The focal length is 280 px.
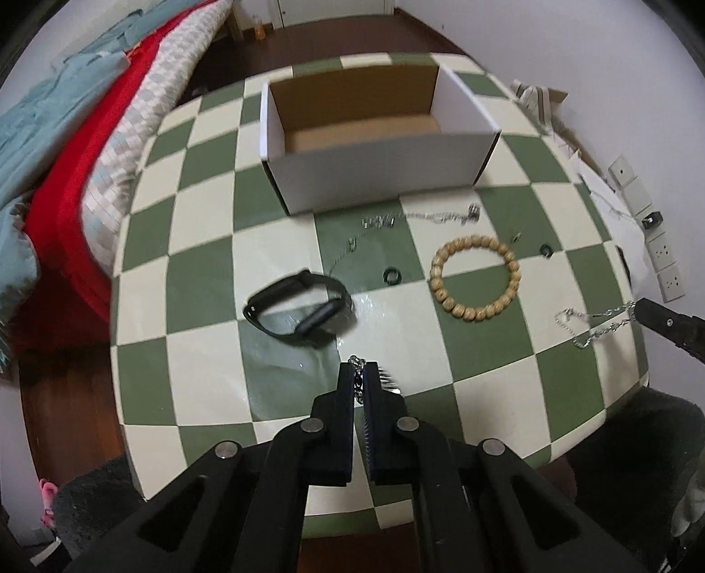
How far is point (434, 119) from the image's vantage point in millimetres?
259

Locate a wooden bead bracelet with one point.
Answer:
(474,278)

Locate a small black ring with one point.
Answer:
(546, 251)

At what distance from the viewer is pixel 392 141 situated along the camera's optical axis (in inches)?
6.55

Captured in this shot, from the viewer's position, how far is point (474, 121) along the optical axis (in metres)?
0.188

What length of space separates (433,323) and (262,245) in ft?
0.486

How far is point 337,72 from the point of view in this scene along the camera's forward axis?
0.203 meters

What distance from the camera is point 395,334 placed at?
192mm

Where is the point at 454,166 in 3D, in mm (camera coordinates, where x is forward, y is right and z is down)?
(200, 83, -99)

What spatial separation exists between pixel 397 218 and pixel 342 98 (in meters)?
0.143

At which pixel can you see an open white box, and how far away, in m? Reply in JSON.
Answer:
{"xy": [377, 140], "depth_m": 0.165}

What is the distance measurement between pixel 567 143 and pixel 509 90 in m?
0.539

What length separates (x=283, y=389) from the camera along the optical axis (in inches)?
7.18

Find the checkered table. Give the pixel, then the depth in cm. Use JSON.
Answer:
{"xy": [201, 334], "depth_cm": 19.7}

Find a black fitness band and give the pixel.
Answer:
[298,314]

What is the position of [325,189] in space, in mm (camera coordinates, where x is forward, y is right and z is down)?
(204, -21, -75)

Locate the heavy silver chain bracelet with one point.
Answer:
(359, 387)

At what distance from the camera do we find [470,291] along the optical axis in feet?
0.651

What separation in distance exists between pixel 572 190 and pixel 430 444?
1.063 feet

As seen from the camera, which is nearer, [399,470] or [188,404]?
[399,470]

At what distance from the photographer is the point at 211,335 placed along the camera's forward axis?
19.7cm

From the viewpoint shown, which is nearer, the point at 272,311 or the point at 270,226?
the point at 272,311

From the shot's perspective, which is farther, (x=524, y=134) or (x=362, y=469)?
(x=524, y=134)
